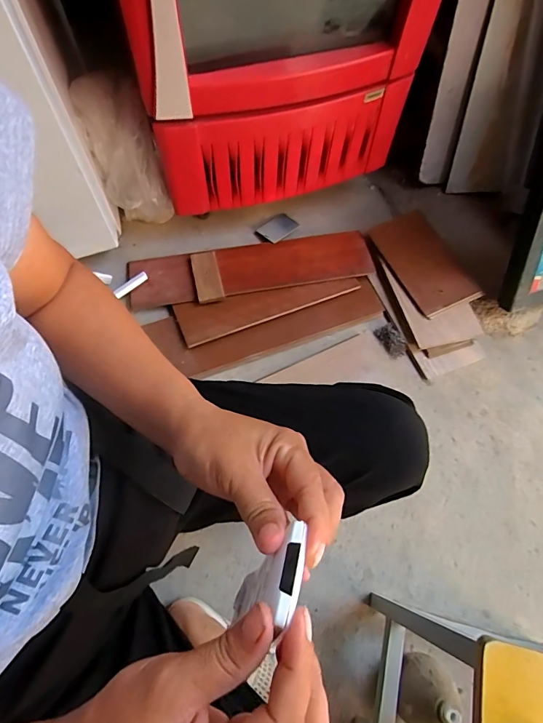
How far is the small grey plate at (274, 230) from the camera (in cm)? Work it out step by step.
Endpoints: (261, 240), (292, 218)
Physical size ≈ 10.3 cm
Size in the image = sqrt((292 - 261)^2 + (240 - 218)^2) = 38 px
Focal length ≈ 410 px
Depth = focal length * physical size / size in the image = 410 * 10.3 / 38 = 111.1 cm
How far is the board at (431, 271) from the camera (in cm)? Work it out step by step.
Endpoints: (391, 219), (453, 306)
Physical size ≈ 27.5 cm
Size in the image = sqrt((453 - 391)^2 + (306 - 219)^2) = 107 px
Depth = focal length * physical size / size in the image = 410 * 27.5 / 107 = 105.4 cm
